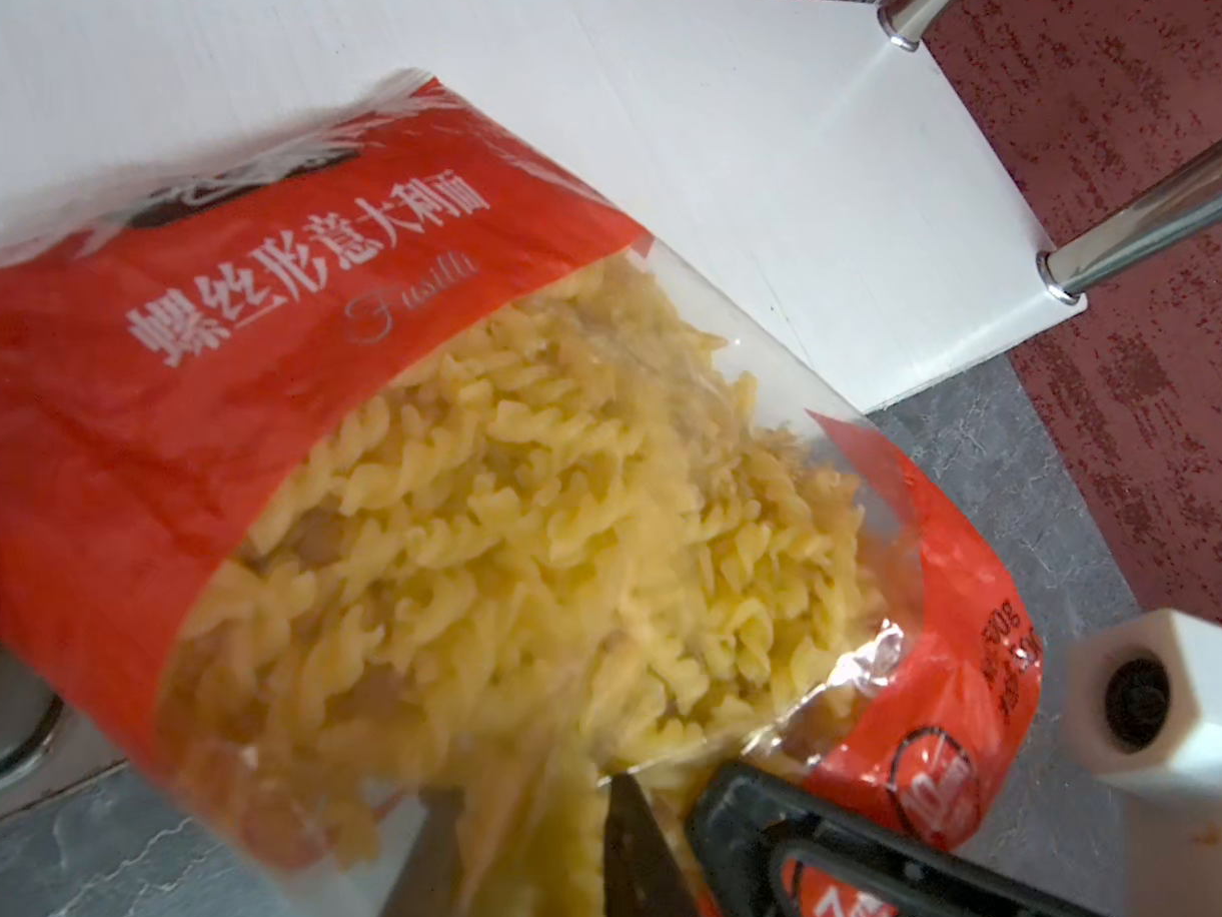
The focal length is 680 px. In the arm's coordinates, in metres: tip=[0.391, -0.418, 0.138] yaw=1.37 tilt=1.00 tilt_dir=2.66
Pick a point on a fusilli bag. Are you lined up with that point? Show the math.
Fusilli bag: at (462, 466)
Going straight down, the gripper lands at: (534, 821)
Gap right in the picture: about -0.016 m
Gap up in the picture: about 0.044 m
Picture right, in the arm's axes = (cos(yaw), sin(yaw)) = (cos(1.37), sin(1.37)) = (0.199, 0.980)
Picture up, in the arm's axes = (-sin(yaw), cos(yaw)) = (-0.980, 0.199)
Move = gap right * picture right + gap up * picture up = -0.016 * (0.199, 0.980) + 0.044 * (-0.980, 0.199) = (-0.046, -0.007) m
New position = tip + move = (0.391, -0.418) + (-0.046, -0.007) = (0.345, -0.425) m
Distance to move = sqrt((-0.046)^2 + (-0.007)^2) = 0.047 m
Lined up (within 0.02 m)? 0.047 >= 0.02, so no
